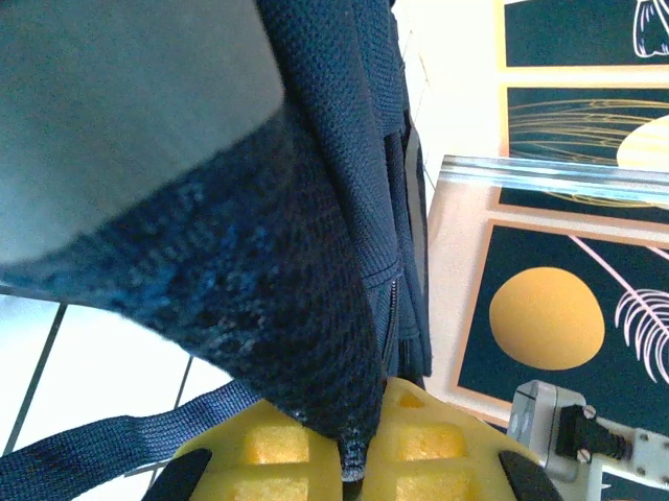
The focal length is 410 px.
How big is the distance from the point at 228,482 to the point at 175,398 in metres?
0.246

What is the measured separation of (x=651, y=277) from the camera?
671 millimetres

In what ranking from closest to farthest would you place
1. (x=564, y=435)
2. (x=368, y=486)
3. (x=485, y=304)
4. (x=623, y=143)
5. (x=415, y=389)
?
(x=368, y=486)
(x=415, y=389)
(x=564, y=435)
(x=623, y=143)
(x=485, y=304)

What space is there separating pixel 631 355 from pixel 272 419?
77.1cm

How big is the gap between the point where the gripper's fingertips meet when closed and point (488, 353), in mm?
705

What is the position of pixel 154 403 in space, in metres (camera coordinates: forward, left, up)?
(0.260, 0.113, -0.095)

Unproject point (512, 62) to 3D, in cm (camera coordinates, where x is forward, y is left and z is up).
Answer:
(53.1, -23.3, 24.8)

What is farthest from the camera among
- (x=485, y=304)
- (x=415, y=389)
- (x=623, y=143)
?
(x=485, y=304)

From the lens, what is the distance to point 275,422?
0.072m

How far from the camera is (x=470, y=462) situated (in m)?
0.060

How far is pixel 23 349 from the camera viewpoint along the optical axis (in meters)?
0.186

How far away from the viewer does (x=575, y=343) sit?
686 millimetres

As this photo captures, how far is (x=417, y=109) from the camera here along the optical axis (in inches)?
23.47

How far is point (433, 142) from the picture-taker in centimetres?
69.8

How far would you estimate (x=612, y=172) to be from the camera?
0.706 m

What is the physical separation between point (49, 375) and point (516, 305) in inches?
27.91

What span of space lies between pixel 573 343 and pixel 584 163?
314mm

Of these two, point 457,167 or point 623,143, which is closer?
point 623,143

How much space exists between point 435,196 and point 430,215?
0.042m

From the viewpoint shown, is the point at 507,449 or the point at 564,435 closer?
the point at 507,449

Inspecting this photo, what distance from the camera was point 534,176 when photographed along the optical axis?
762 millimetres

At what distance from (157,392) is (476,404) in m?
0.604

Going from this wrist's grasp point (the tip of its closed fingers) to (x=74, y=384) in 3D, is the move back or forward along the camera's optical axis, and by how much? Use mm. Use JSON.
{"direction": "forward", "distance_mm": 118}

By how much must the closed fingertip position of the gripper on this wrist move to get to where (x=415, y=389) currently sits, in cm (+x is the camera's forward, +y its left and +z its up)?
(-1.1, -1.5, 0.7)

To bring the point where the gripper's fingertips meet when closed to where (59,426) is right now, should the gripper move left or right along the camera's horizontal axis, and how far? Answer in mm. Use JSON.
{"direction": "left", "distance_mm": 140}

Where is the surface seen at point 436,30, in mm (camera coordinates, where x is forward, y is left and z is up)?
(513, -130, 278)
